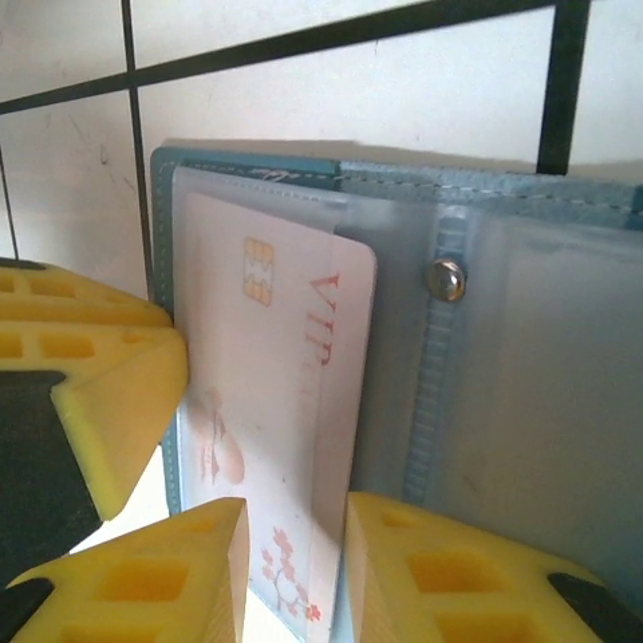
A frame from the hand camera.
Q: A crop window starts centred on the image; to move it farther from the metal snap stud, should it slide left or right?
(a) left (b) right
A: a
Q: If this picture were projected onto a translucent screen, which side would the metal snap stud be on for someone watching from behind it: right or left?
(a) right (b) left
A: b
